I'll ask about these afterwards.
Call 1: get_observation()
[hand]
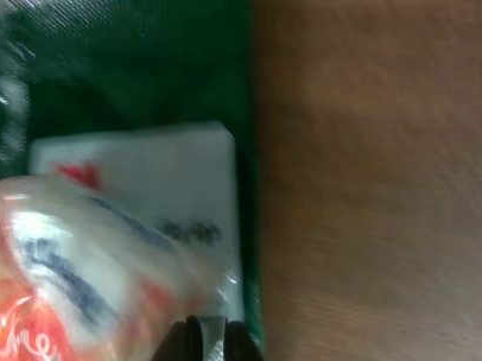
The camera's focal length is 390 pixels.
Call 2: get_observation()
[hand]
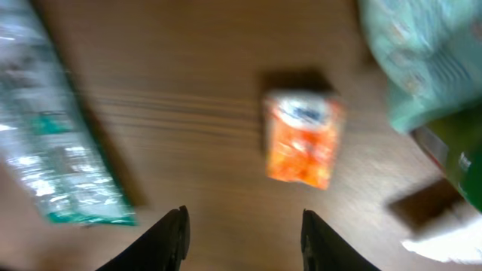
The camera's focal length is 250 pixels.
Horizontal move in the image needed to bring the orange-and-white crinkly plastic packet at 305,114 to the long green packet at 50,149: left.
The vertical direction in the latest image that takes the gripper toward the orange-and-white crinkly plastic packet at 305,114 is up.
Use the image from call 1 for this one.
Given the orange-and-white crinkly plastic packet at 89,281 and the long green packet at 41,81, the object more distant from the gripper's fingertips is the long green packet.
